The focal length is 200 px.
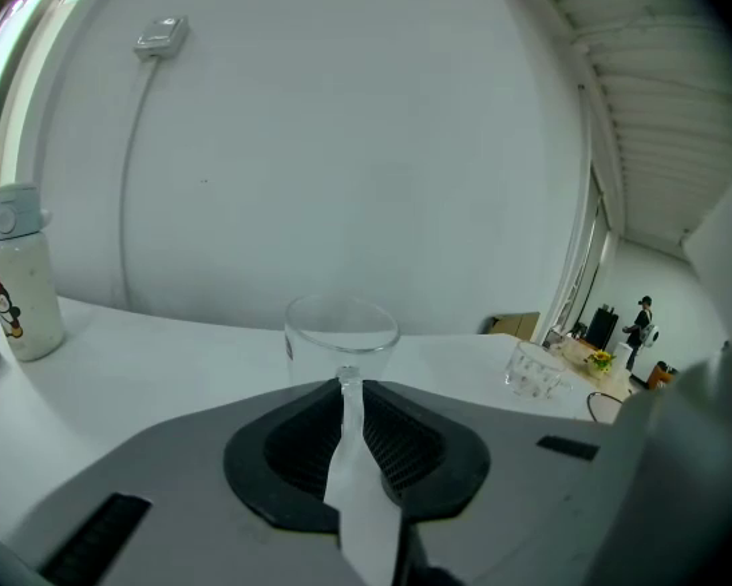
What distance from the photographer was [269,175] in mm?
293

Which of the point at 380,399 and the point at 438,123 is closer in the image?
the point at 380,399

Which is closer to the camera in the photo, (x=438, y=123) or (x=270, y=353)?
(x=270, y=353)

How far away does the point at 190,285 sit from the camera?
0.295 m

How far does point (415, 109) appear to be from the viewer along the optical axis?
345 millimetres

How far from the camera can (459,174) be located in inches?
17.72

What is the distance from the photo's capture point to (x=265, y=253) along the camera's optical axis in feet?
1.107

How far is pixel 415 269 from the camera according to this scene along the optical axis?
49.2cm

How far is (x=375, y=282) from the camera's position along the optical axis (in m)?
0.457

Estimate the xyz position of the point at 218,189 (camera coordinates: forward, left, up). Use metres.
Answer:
(0.264, 0.246, 0.176)

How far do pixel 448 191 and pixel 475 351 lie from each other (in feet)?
1.218

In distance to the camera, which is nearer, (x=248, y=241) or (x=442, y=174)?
(x=248, y=241)

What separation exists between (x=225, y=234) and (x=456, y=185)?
53.4 cm

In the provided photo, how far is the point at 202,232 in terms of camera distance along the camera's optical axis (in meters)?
0.276

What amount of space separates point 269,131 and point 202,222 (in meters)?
0.197

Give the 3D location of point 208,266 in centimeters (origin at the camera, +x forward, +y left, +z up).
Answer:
(29.9, 28.4, 4.6)

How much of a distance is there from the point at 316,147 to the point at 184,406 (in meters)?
0.412

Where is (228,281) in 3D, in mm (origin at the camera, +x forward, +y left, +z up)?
(324, 255, 20)

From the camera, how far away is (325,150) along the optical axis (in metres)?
0.314

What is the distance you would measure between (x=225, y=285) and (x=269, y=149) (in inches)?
10.25

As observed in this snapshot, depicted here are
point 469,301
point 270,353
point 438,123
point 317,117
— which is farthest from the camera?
point 469,301

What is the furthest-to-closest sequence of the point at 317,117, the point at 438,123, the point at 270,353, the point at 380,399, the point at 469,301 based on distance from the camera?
the point at 469,301, the point at 438,123, the point at 317,117, the point at 270,353, the point at 380,399

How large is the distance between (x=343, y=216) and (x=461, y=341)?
330mm
